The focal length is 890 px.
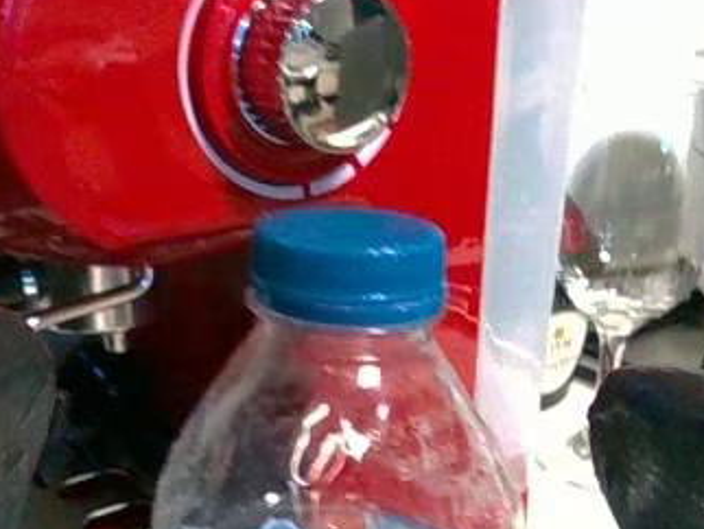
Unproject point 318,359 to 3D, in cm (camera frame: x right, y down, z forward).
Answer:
(-0.6, 1.5, 13.7)

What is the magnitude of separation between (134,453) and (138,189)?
7.29 inches

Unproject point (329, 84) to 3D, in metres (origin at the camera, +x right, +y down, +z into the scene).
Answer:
(-0.006, -0.043, 0.221)

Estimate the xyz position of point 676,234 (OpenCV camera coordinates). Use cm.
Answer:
(15.4, -1.3, 45.5)

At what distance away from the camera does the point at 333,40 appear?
21.8cm

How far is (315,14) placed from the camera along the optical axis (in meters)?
0.214

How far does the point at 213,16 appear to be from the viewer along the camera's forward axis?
0.694 ft

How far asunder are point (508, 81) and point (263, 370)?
16.7 centimetres

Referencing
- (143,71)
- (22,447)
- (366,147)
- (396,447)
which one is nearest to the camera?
(22,447)

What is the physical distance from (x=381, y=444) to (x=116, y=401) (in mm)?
257

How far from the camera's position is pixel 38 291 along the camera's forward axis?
0.281m

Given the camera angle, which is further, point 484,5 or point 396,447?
point 484,5

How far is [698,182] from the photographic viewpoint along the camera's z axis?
1.449ft

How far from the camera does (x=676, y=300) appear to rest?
44.9 centimetres

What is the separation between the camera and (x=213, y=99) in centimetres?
21.5

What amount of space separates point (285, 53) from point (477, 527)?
0.390ft

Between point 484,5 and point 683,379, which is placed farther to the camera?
point 484,5

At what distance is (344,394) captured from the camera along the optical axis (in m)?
0.136

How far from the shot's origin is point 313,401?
0.137m

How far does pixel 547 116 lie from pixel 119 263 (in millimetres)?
149

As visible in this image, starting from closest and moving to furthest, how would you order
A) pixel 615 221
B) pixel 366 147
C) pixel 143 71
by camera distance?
pixel 143 71 → pixel 366 147 → pixel 615 221

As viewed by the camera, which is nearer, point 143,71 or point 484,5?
point 143,71

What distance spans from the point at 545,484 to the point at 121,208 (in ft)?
1.033
